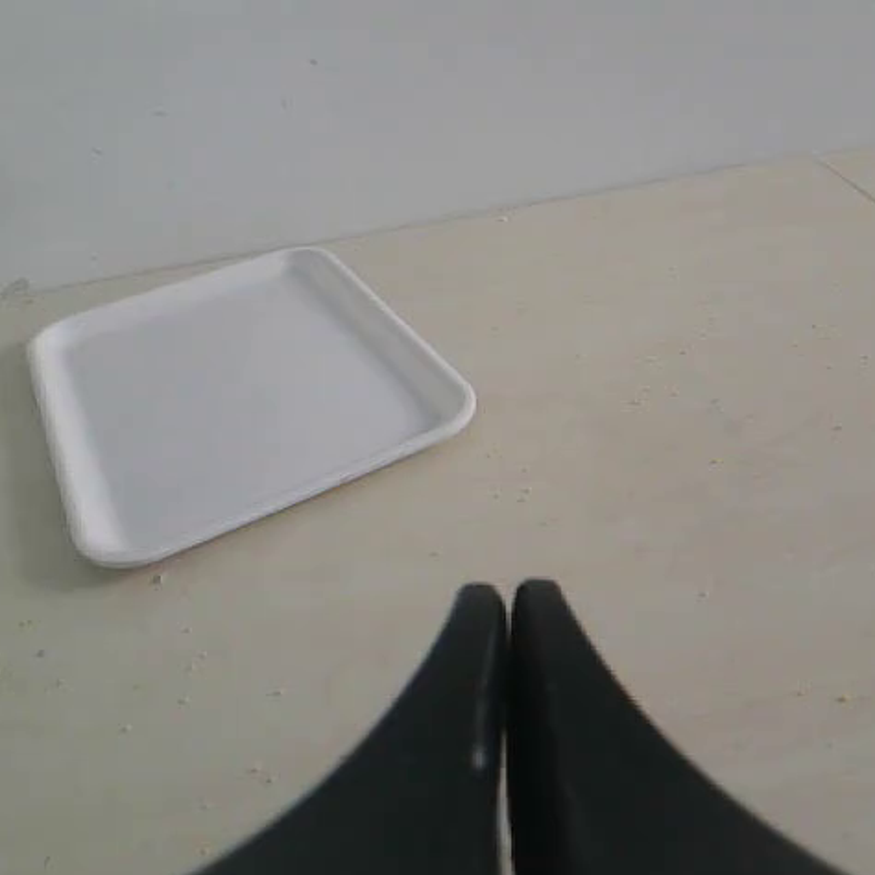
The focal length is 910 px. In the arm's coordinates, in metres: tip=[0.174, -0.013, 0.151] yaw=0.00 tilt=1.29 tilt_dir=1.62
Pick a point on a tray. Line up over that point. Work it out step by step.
Tray: pixel (239, 399)
Where the gripper would land: below the picture
Gap right in the picture ≈ -0.174 m
Gap up in the picture ≈ 0.326 m
Picture right, in the arm's axes = (cos(yaw), sin(yaw)) = (cos(0.00), sin(0.00)) = (1.000, 0.000)
Picture up, in the arm's axes = (-sin(yaw), cos(yaw)) = (0.000, 1.000)
Move = gap right * picture right + gap up * picture up = -0.174 * (1.000, 0.000) + 0.326 * (0.000, 1.000) = (-0.174, 0.326) m
Goal = tip + move = (0.174, -0.013) + (-0.174, 0.326) = (0.000, 0.313) m
Distance to move = sqrt((-0.174)^2 + 0.326^2) = 0.370 m
Lined up to begin with (within 0.02 m)? 0.370 >= 0.02, so no
